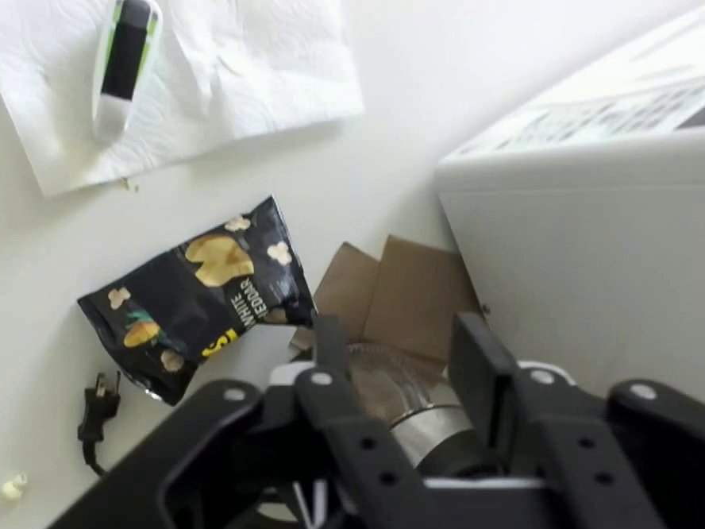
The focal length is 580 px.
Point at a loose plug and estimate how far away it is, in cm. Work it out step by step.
Location: (98, 414)
Opposite edges: (89, 466), (106, 375)
Size in the image = √((106 - 89)² + (466 - 375)²) = 93 px
Physical size ≈ 7.4 cm
Depth = focal length · physical size / size in the image = 580 · 7.4 / 93 = 46.2 cm
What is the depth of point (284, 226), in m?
0.47
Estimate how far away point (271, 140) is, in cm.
48.5
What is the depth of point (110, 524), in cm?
8.5
